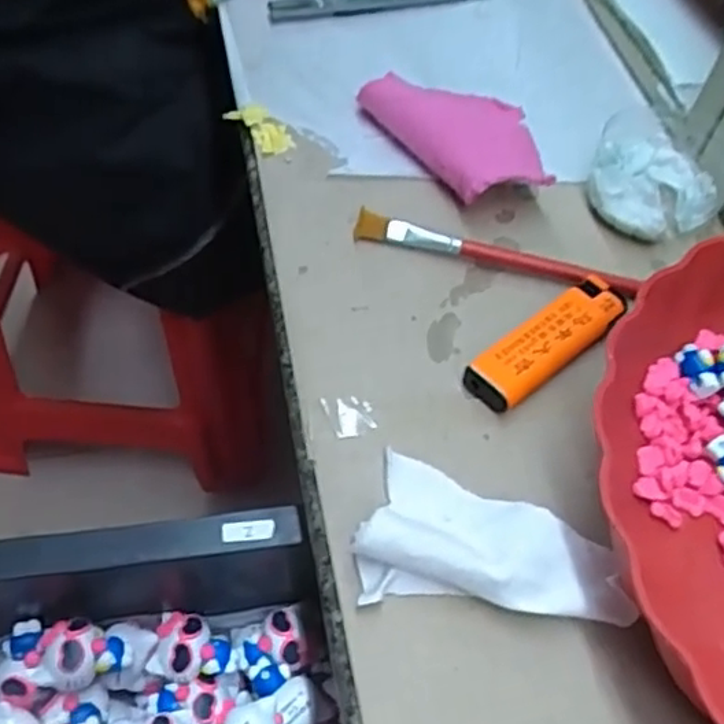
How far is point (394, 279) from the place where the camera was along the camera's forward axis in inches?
13.73

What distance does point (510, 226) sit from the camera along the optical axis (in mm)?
379

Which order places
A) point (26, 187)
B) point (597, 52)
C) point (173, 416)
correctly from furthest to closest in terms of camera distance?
point (173, 416)
point (26, 187)
point (597, 52)

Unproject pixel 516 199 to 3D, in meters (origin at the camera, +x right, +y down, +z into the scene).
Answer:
(0.076, -0.080, 0.389)

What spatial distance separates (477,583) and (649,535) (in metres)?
0.07

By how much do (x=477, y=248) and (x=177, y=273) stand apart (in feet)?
1.32

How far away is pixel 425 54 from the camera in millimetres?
449

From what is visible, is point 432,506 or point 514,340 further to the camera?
point 514,340

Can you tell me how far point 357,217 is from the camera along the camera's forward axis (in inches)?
14.24

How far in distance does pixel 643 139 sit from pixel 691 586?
0.735ft

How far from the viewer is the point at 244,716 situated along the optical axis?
299mm

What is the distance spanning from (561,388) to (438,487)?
2.78 inches

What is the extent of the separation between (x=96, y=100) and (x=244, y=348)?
37.1cm

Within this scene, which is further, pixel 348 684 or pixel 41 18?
pixel 41 18

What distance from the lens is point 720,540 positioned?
0.29 m

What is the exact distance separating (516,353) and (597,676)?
0.12 meters

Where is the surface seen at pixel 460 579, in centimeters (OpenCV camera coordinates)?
(3.2, 7.1, 26.1)

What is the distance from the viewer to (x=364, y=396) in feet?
1.03

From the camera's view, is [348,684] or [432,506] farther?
[432,506]

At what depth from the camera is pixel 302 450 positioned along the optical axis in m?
0.30

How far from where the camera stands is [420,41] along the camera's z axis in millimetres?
458

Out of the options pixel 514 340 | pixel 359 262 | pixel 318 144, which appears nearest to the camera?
pixel 514 340

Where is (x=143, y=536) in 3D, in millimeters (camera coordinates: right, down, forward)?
(-84, 67, 304)
